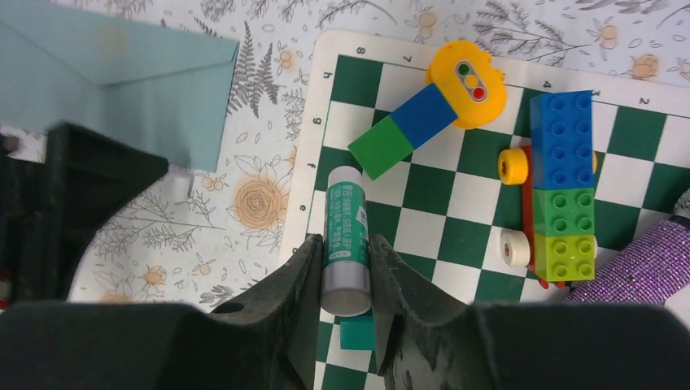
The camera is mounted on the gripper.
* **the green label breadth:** 1.8 cm.
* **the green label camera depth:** 14.5 cm.
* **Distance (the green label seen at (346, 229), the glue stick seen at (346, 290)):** 3.0 cm.
